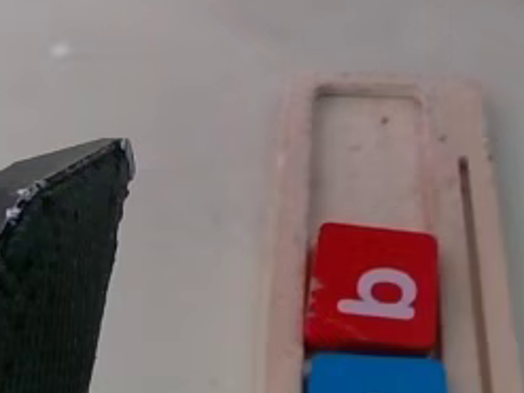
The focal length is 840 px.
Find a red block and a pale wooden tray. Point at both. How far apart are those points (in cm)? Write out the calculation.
Red block: pixel (376, 275), depth ≈ 20.9 cm
Pale wooden tray: pixel (391, 151), depth ≈ 24.7 cm
Offset in the image plane ≈ 2.9 cm
Depth offset = 24.7 - 20.9 = 3.8 cm
Distance = sqrt(offset in the image plane^2 + depth offset^2) = sqrt(2.9^2 + 3.8^2) = 4.8 cm
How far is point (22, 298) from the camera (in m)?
0.073
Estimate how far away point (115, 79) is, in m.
0.260
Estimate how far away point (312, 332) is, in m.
0.198
